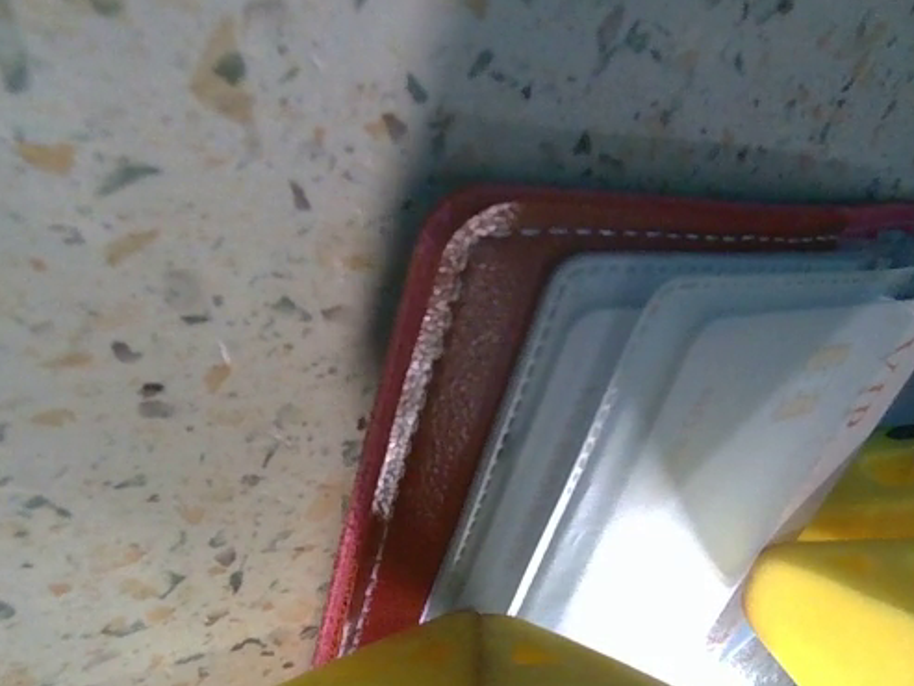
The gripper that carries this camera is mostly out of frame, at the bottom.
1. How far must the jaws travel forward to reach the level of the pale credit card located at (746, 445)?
1.8 cm.
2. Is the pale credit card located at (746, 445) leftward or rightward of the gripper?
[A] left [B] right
B
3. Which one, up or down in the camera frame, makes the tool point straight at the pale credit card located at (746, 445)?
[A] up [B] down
A
